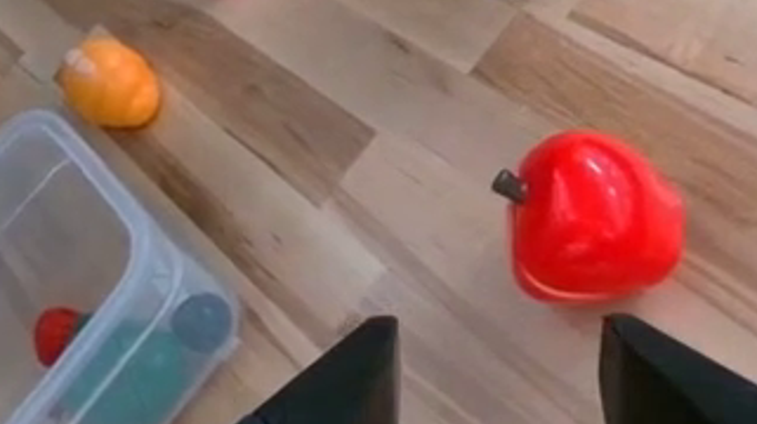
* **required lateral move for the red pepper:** right
